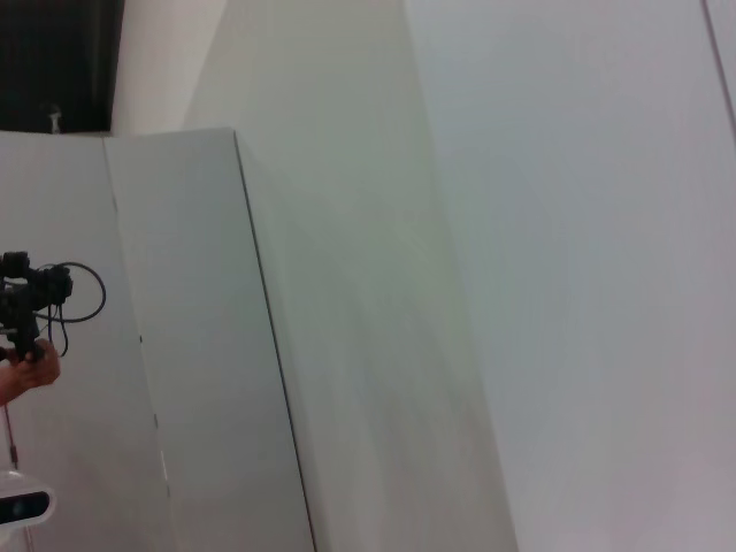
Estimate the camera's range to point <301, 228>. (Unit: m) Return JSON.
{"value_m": 1.230}
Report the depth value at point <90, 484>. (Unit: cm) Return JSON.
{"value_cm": 128.1}
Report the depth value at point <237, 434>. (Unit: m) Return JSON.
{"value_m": 1.371}
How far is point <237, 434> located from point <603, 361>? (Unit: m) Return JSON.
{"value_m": 0.938}
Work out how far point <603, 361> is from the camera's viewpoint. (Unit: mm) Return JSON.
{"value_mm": 591}
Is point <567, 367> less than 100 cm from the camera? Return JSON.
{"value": true}
